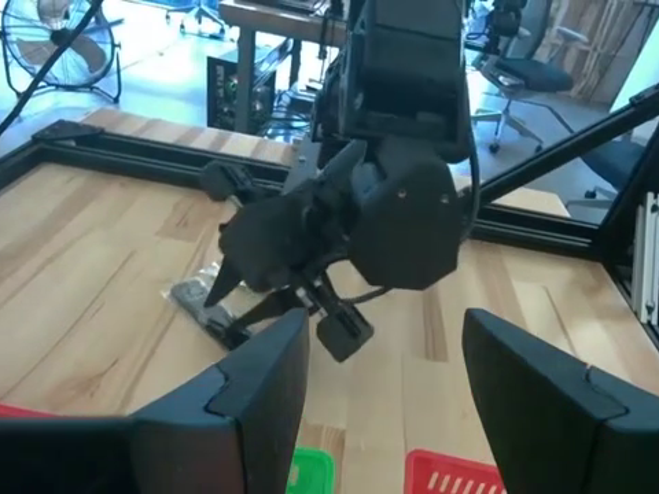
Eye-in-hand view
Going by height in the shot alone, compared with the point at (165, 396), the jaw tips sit higher.
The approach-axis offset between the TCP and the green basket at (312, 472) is 9 cm.
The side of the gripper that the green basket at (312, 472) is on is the left.
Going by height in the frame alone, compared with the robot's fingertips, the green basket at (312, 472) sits lower.
